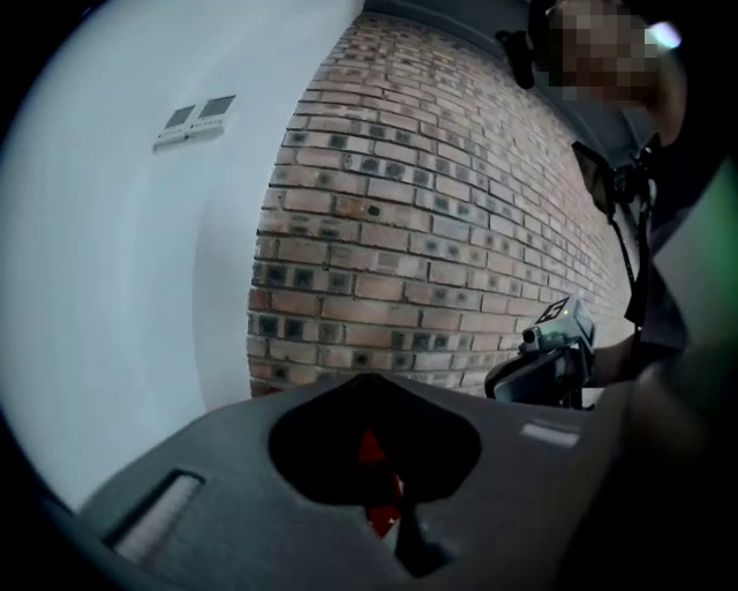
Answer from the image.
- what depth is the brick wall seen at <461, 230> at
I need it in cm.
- 42.6cm
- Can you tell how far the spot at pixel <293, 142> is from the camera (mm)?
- 349mm
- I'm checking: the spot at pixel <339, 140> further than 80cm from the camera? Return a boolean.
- False
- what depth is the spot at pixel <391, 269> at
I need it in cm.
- 40.6cm
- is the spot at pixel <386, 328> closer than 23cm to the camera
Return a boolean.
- False
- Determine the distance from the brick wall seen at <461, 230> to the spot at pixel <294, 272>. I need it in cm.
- 44.3cm
